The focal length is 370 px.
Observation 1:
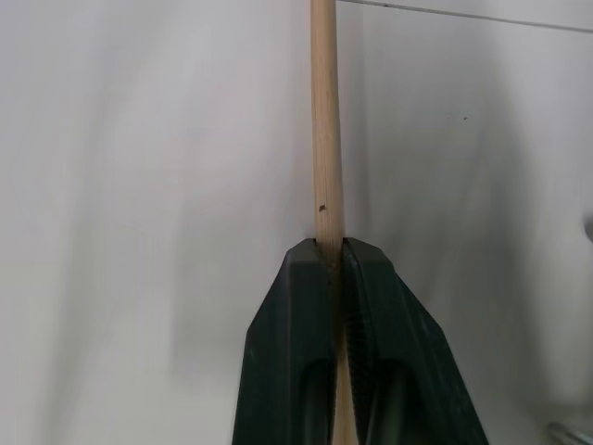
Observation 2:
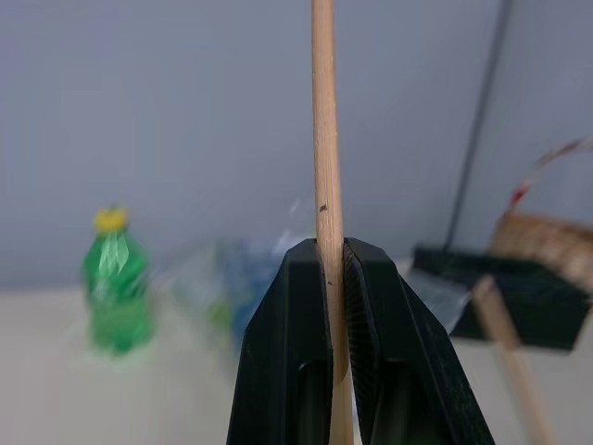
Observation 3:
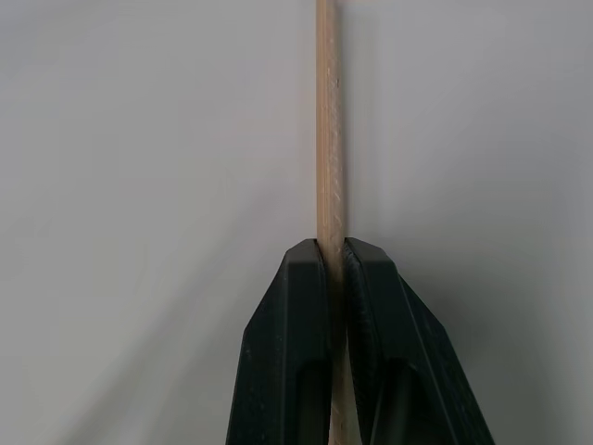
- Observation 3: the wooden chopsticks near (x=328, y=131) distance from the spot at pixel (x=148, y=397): 8.4 cm.
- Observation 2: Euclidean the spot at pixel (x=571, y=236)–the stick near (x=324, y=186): 60.0 cm.
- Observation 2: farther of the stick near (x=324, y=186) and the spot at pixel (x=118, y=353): The spot at pixel (x=118, y=353).
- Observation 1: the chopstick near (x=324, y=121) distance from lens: 9.8 cm.
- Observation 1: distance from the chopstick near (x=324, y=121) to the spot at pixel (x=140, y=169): 5.6 cm.
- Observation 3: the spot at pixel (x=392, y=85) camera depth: 11.5 cm.
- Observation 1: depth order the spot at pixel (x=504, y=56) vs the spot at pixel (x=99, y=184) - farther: The spot at pixel (x=504, y=56).
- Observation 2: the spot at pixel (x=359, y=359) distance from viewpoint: 7.0 cm.
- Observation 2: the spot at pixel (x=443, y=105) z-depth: 83.8 cm.
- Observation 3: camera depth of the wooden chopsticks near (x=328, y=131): 10.3 cm.
